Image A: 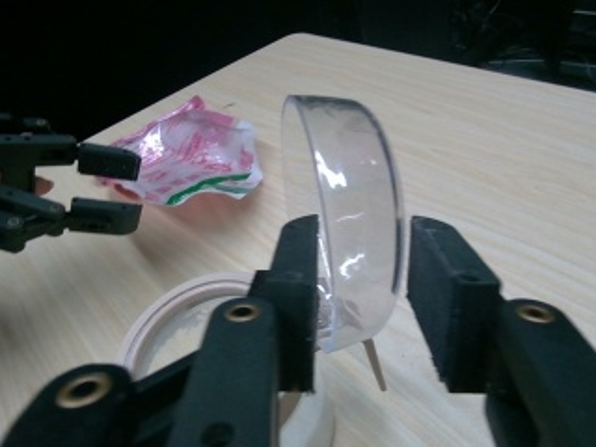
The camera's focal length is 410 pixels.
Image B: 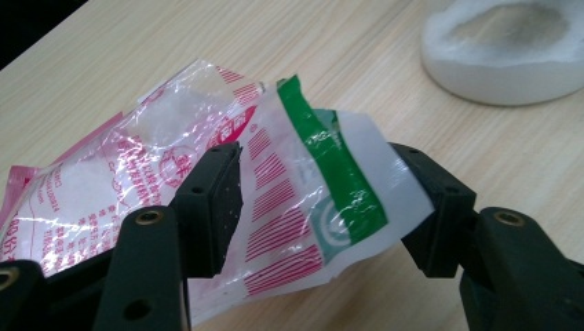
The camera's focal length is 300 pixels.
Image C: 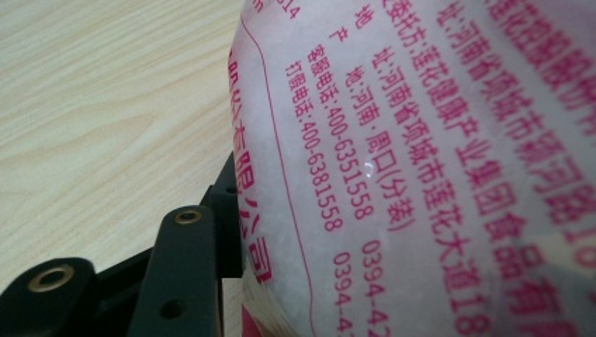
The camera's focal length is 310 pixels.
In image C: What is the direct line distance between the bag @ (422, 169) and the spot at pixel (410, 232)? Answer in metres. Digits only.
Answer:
0.011
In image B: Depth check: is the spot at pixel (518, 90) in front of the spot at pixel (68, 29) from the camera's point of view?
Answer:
Yes
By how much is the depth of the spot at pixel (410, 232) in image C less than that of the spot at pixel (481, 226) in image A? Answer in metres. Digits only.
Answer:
0.249
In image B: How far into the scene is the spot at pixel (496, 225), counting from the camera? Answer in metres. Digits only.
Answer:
0.066
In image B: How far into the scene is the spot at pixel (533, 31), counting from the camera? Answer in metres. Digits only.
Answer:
0.142
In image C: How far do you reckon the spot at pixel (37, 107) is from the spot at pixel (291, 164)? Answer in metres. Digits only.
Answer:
0.145
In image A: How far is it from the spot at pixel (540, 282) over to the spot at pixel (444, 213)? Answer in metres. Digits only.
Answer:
0.089
